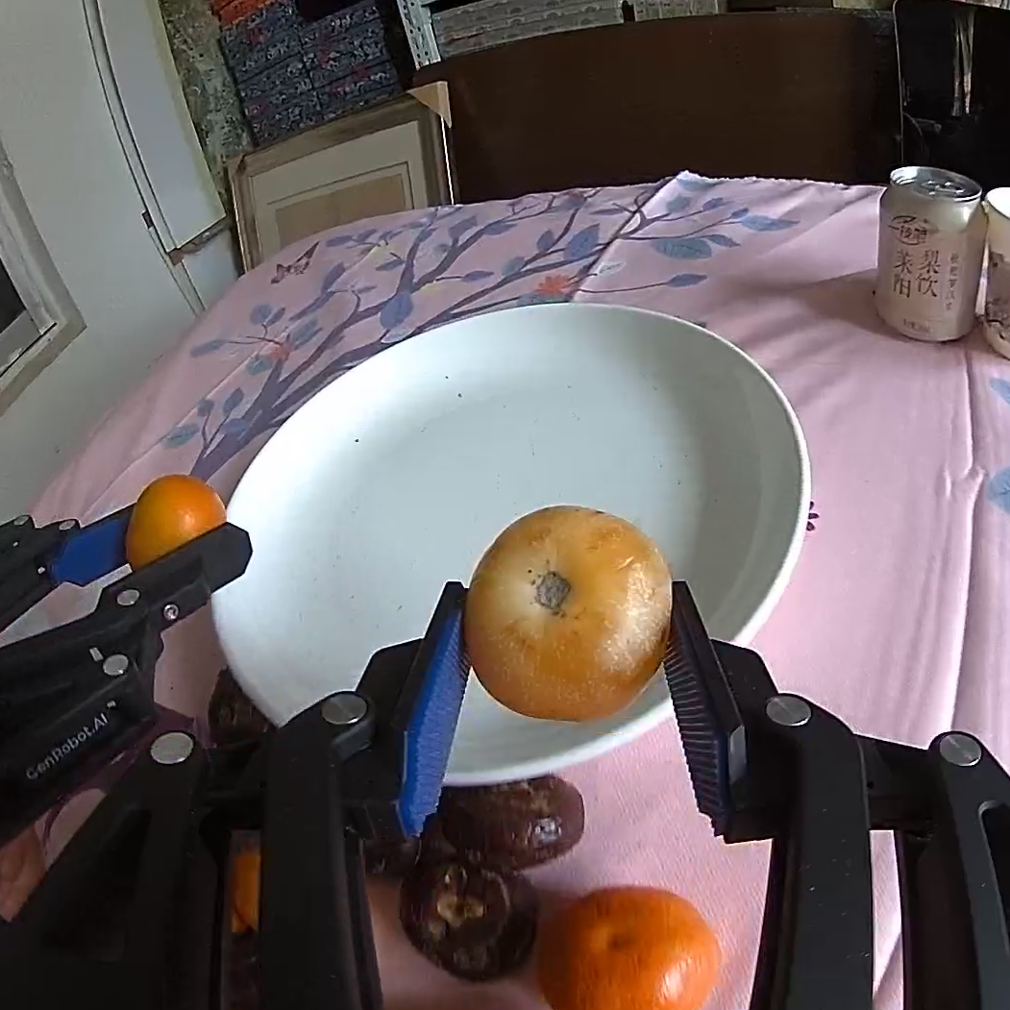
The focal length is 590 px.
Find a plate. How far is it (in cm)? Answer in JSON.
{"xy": [375, 499], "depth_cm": 28.0}
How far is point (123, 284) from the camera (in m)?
1.07
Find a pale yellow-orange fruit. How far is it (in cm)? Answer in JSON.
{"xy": [567, 611], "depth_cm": 10.1}
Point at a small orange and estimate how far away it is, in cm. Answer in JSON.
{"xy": [178, 507], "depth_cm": 15.7}
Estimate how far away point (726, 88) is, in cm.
88.8
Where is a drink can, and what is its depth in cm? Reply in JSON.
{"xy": [930, 209], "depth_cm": 24.7}
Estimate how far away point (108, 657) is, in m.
0.10
